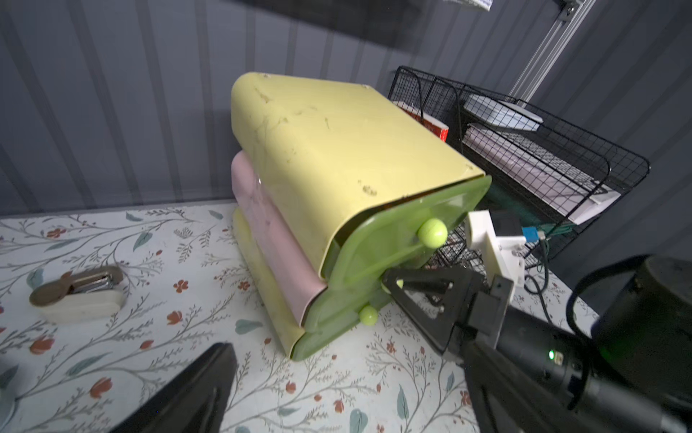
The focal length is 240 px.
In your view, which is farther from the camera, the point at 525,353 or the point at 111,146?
the point at 111,146

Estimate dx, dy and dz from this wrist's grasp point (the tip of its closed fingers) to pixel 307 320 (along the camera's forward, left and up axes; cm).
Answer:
(11.2, 3.3, -3.4)

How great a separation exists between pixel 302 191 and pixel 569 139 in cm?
67.7

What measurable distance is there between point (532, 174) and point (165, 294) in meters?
0.607

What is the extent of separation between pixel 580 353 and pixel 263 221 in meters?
0.268

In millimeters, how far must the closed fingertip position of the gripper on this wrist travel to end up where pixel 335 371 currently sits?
227

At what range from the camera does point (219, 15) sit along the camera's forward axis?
0.299m

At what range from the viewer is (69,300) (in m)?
0.244

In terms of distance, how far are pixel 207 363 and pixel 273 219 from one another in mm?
153

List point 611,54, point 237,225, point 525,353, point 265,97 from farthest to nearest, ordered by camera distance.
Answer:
point 611,54, point 237,225, point 265,97, point 525,353

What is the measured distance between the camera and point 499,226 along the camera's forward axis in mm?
235

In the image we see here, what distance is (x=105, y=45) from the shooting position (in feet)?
0.899

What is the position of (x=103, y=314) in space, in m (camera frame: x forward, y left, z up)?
(0.259, 0.260, -0.099)

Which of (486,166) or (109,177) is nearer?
(109,177)

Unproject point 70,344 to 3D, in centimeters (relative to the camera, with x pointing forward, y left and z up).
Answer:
(23.9, 27.2, -11.9)

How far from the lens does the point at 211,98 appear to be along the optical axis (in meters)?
0.351

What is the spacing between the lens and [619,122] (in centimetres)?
49.2

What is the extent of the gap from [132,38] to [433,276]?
41.1 centimetres

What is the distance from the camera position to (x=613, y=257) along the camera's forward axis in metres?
0.517

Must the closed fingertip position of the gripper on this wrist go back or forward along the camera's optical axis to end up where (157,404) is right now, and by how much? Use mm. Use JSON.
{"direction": "back", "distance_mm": 31}

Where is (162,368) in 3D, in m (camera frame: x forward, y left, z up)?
(0.245, 0.186, -0.145)

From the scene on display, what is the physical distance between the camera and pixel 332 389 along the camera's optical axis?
0.273 metres

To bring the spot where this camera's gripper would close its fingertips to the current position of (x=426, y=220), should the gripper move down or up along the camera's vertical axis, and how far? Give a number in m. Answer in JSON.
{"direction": "up", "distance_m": 0.047}

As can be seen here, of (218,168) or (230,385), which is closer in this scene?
(230,385)

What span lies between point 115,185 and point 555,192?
718mm

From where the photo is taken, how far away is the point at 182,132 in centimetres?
36.3

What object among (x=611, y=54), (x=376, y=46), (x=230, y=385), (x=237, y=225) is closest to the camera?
(x=230, y=385)
